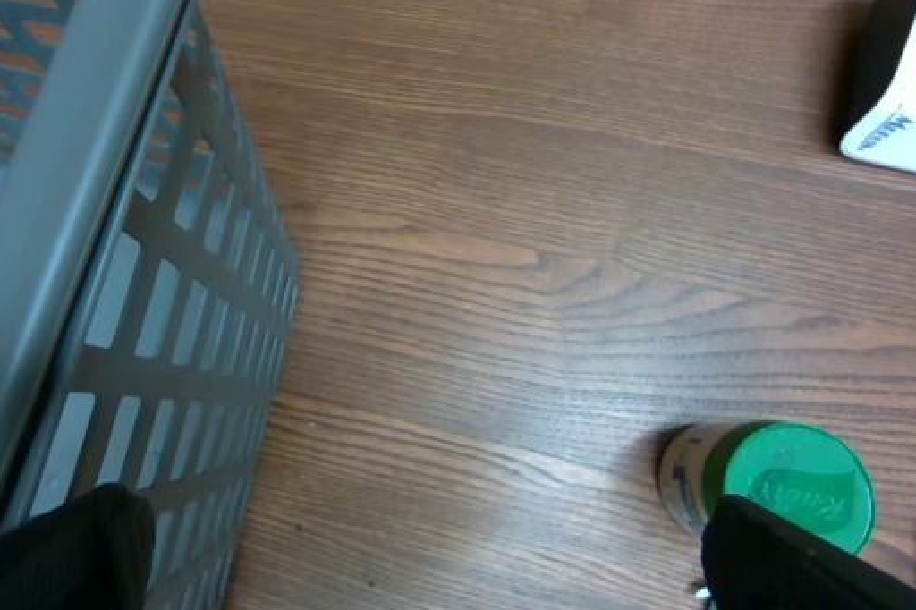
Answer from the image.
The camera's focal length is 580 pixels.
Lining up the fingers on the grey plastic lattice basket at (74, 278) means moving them five centimetres to the left and four centimetres up.
